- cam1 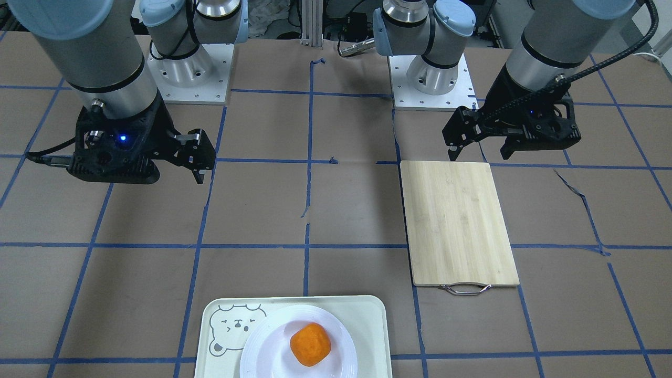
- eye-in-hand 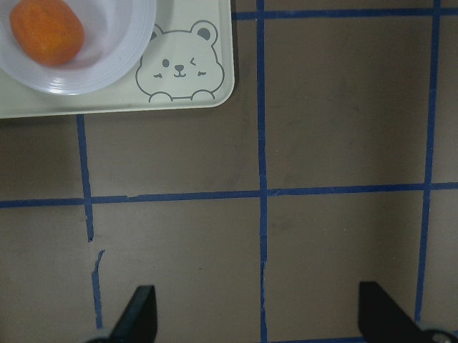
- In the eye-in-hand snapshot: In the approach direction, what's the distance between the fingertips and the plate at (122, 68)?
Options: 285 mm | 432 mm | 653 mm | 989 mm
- 285 mm
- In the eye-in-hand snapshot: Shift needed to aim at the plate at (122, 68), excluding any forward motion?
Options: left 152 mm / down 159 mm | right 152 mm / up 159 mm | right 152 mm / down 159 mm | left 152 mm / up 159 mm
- left 152 mm / up 159 mm
